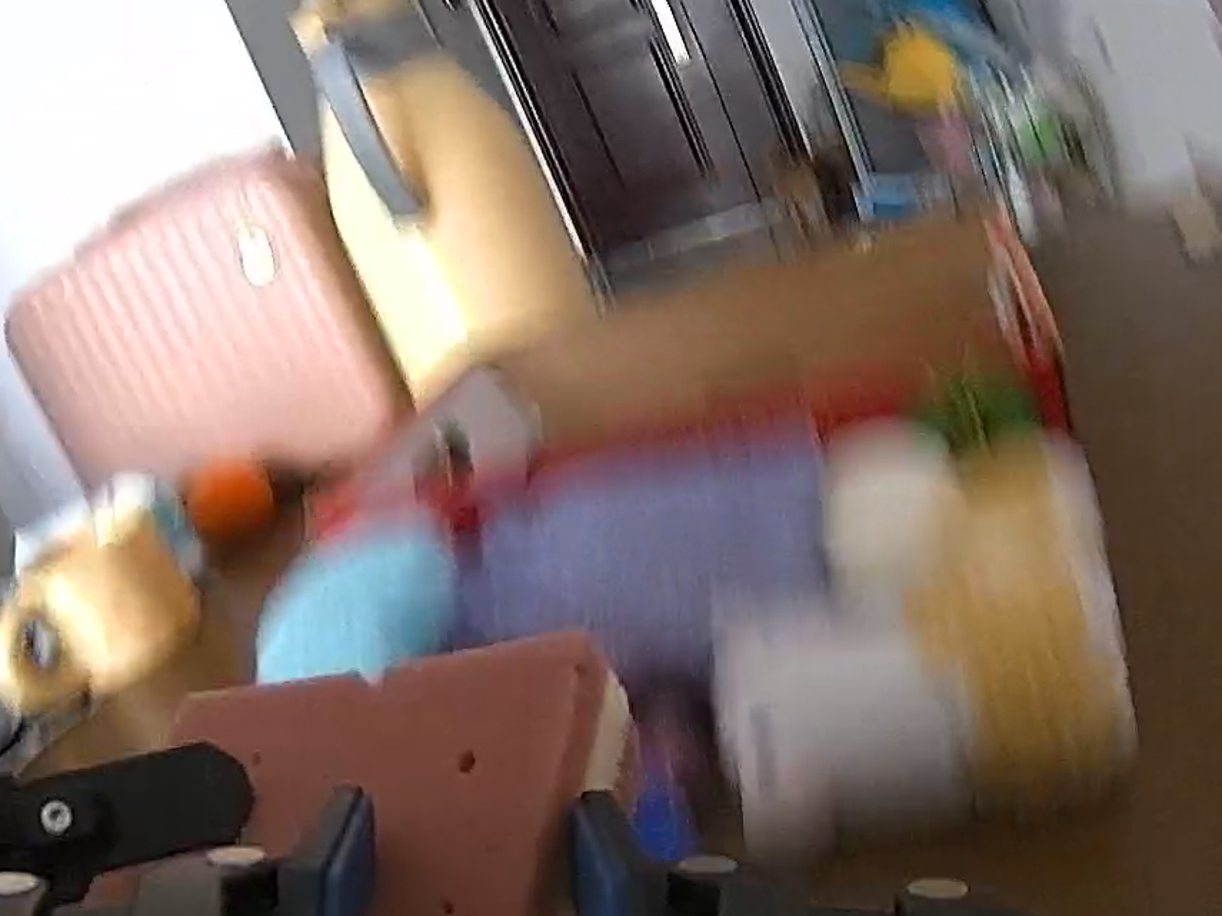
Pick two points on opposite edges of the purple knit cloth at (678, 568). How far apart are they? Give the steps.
Actual span ≈ 12.7 cm
Edge pixels: (460, 598), (822, 549)
Span in pixels = √((822 - 460)² + (598 - 549)²) = 365 px
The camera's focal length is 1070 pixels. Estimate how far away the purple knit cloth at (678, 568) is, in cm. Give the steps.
Distance = focal length × actual span / span in pixels = 1070 × 12.7 / 365 = 37.2 cm
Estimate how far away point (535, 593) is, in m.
0.366
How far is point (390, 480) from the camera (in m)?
0.532
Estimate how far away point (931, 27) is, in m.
2.219
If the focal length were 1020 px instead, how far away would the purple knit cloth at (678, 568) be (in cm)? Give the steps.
Distance = focal length × actual span / span in pixels = 1020 × 12.7 / 365 = 35.5 cm
